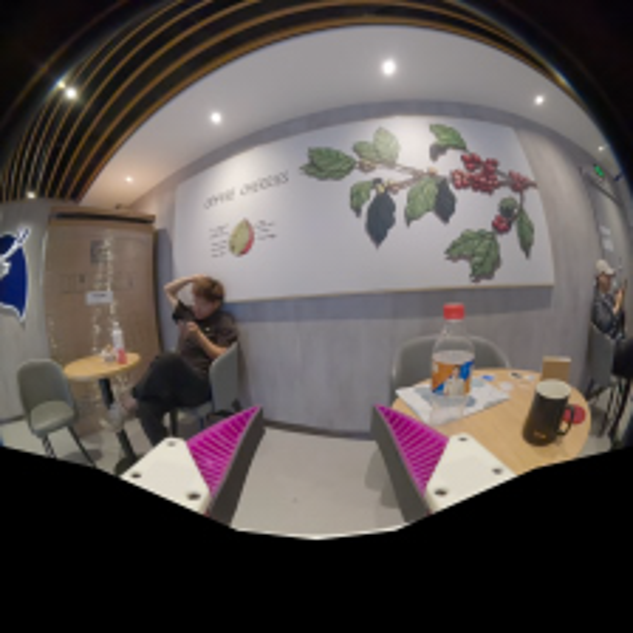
**Question:** The surface at 329,487 to the seated person at pixel 193,340, how far? Answer in a sentence.
**Answer:** The direct distance between the surface at 329,487 and the seated person at pixel 193,340 works out to 130 centimeters.

